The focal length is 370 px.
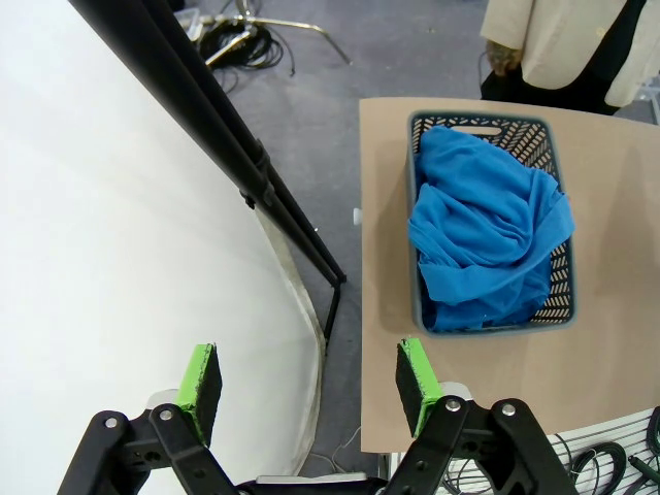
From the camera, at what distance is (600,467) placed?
1.905ft

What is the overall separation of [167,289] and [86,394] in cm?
25.4

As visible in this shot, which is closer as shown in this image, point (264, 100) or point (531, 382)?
point (531, 382)

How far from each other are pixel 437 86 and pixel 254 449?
1.59 m

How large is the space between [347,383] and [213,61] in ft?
5.20

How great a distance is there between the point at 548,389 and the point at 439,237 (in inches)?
14.01

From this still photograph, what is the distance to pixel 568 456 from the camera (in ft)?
1.97

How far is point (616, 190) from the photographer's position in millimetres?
558

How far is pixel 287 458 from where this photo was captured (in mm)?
1069

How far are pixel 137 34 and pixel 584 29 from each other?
795 millimetres

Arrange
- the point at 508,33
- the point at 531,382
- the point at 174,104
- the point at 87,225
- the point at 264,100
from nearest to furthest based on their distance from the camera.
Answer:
the point at 174,104 → the point at 87,225 → the point at 531,382 → the point at 508,33 → the point at 264,100

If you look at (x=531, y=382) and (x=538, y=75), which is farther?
(x=538, y=75)

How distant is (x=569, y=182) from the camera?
0.57 meters

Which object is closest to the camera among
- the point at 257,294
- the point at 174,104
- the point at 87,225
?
the point at 174,104

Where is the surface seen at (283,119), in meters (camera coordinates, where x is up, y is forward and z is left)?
(0.585, 1.600, 0.208)

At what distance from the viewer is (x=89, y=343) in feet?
1.14

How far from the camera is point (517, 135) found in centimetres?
51.3

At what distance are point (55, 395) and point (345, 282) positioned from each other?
1.21 meters

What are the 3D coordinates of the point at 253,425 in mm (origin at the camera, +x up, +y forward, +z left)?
(-387, 755, 169)

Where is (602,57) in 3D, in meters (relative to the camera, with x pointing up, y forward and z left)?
(0.417, 0.573, -0.591)

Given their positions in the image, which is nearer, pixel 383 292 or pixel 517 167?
pixel 517 167

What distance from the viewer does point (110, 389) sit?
36.4cm

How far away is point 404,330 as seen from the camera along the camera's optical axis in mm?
550
